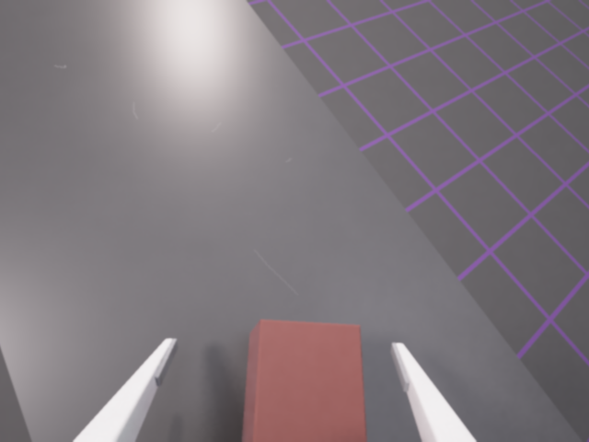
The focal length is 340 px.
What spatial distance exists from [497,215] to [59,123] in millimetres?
267

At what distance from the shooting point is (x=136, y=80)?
20.5 cm

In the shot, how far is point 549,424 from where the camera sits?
169 mm

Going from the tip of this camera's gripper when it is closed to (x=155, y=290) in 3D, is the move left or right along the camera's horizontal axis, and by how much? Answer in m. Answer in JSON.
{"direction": "left", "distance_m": 0.061}

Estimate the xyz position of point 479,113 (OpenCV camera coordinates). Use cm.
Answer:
(14.1, -8.2, 25.8)

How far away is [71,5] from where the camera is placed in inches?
8.62

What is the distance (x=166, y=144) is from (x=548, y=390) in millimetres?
245

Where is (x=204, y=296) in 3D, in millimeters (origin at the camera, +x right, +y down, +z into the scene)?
(-43, 36, 160)

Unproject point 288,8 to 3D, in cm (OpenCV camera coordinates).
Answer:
(-0.5, -16.6, 26.4)

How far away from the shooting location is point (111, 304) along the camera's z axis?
15.1 cm

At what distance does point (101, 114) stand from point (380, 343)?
0.643 feet

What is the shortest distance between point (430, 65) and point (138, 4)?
0.222m

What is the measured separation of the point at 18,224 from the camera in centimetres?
15.7

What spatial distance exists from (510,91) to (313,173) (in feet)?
0.651

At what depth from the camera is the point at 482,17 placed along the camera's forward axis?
1.040 feet

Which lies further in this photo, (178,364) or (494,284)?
(494,284)

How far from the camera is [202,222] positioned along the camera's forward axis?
6.92 inches

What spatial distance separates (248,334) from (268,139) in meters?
0.115

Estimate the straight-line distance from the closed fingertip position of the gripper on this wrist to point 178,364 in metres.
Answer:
0.050

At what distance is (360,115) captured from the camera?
0.232 meters

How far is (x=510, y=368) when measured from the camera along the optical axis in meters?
0.177

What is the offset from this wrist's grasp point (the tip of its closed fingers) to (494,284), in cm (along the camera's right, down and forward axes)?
(12.1, -1.2, 6.4)

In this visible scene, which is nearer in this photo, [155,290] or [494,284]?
[155,290]
